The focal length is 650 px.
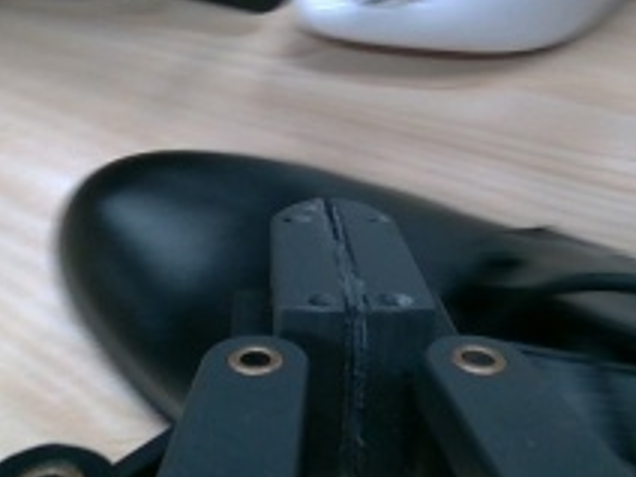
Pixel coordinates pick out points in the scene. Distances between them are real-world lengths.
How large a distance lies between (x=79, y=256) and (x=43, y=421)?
60 millimetres

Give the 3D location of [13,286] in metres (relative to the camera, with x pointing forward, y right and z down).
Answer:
(0.232, -0.112, 0.018)

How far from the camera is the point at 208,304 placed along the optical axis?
6.50 inches

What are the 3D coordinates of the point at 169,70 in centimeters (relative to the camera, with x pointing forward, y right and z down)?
(27.0, -6.3, -7.1)

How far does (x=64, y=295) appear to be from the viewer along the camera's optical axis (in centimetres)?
22.7

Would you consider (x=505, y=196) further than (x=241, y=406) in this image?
Yes

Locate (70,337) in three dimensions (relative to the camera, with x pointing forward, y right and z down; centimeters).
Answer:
(21.9, -8.5, 3.4)

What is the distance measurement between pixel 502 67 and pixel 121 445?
0.187 meters

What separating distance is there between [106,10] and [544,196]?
0.210 m

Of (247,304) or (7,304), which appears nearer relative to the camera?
(247,304)

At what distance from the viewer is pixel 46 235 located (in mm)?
240

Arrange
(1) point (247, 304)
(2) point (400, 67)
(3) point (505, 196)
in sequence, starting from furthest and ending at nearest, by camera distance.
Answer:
(2) point (400, 67) > (3) point (505, 196) > (1) point (247, 304)

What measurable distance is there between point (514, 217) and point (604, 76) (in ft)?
0.216

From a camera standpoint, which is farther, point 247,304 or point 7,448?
point 7,448

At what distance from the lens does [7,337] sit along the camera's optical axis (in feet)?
0.731

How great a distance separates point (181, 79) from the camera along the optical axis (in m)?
0.266

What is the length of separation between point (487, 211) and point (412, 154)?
34mm

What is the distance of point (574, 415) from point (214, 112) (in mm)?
212

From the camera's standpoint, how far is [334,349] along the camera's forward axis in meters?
0.082

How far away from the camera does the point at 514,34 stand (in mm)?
231

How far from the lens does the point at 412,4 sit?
8.79 inches

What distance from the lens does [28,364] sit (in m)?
0.217

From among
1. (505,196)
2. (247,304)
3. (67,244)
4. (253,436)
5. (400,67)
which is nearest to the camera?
(253,436)
